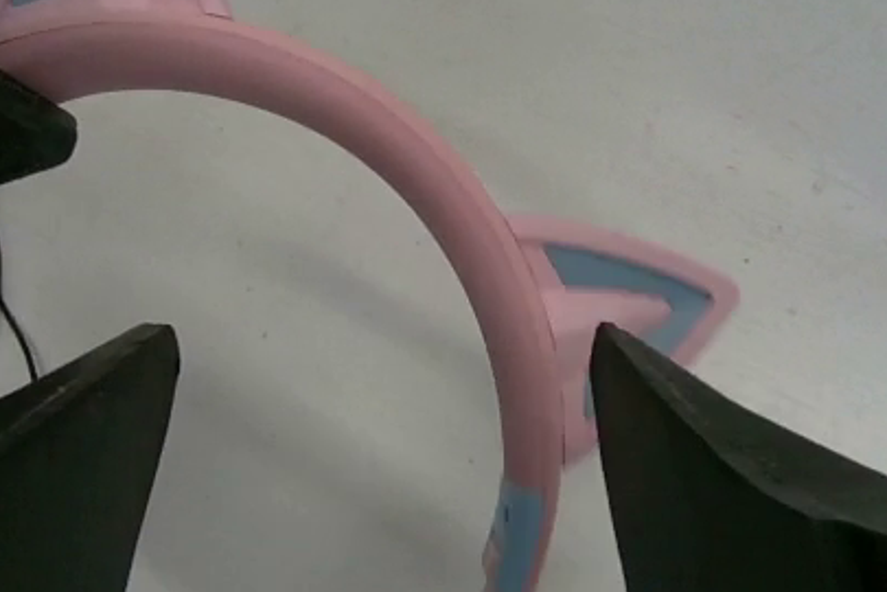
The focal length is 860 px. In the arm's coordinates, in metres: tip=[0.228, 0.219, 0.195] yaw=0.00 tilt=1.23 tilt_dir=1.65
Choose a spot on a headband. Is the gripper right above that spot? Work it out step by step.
Headband: at (373, 132)
Going straight down, the gripper lands at: (506, 455)
Gap right in the picture ≈ -0.005 m
Gap up in the picture ≈ 0.046 m
Picture right, in the arm's axes = (cos(yaw), sin(yaw)) = (cos(0.00), sin(0.00)) = (1.000, 0.000)
Picture up, in the arm's axes = (-sin(yaw), cos(yaw)) = (0.000, 1.000)
Move = gap right × picture right + gap up × picture up = -0.005 × (1.000, 0.000) + 0.046 × (0.000, 1.000) = (-0.005, 0.046) m
Goal = tip + move = (0.228, 0.219) + (-0.005, 0.046) = (0.223, 0.265) m
Length of the move = √((-0.005)² + 0.046²) = 0.046 m
Lined up (within 0.02 m)? 0.046 ≥ 0.02, so no
